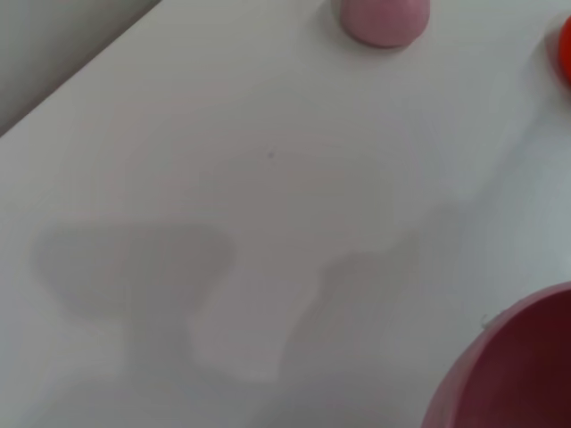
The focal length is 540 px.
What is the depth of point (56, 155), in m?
0.34
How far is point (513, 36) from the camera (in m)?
0.40
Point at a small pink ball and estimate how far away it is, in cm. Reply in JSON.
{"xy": [383, 18], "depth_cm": 36.1}
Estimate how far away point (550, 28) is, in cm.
40.3
